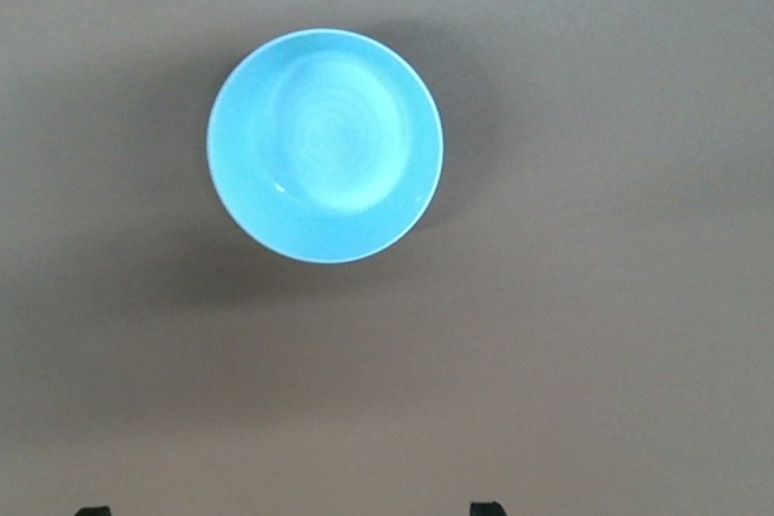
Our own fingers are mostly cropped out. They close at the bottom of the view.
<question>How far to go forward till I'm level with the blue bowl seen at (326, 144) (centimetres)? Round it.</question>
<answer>20</answer>
